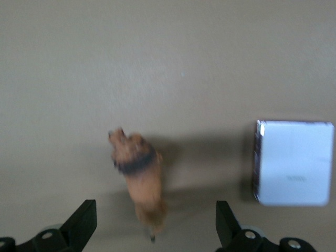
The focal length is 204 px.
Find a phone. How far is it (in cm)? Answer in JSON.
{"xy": [296, 162], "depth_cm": 20.9}
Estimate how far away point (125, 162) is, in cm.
15.9
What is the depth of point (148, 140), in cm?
21.5
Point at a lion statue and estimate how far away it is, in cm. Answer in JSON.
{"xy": [139, 181], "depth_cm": 16.8}
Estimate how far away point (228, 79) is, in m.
0.209
